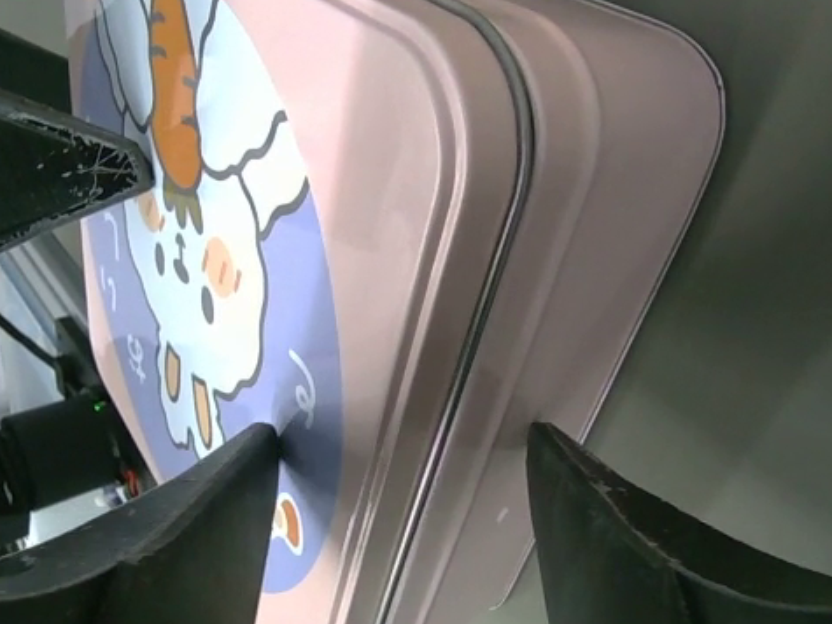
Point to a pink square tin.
[557, 181]
